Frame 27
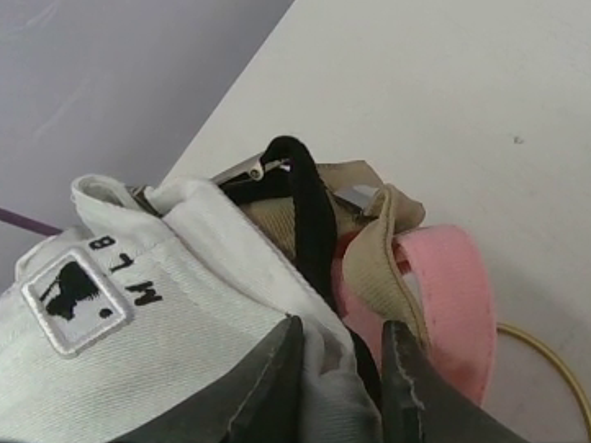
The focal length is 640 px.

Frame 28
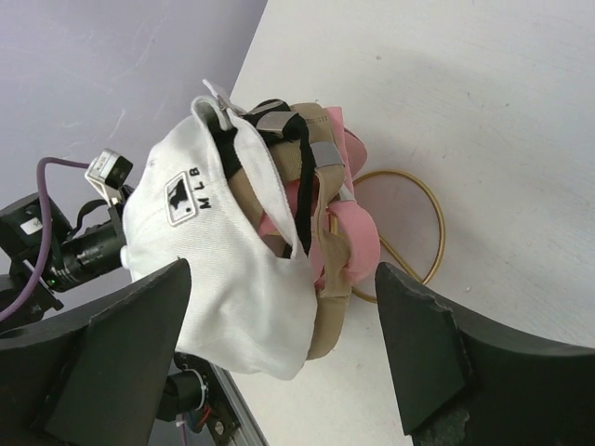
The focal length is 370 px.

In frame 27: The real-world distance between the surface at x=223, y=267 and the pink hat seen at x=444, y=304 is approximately 54 millimeters.
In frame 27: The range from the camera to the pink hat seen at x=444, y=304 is 143 millimeters.
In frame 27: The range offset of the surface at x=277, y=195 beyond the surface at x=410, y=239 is 35 millimeters.
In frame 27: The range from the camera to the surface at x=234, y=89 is 547 millimeters.
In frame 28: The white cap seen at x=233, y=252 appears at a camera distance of 189 millimeters.
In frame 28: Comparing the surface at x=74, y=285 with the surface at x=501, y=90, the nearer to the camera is the surface at x=501, y=90.
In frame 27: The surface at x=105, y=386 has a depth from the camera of 141 millimeters.
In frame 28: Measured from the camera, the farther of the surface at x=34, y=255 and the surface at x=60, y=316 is the surface at x=34, y=255.
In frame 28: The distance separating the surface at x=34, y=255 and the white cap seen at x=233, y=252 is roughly 346 millimeters.
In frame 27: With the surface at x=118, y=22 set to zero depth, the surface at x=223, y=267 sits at -390 millimeters.
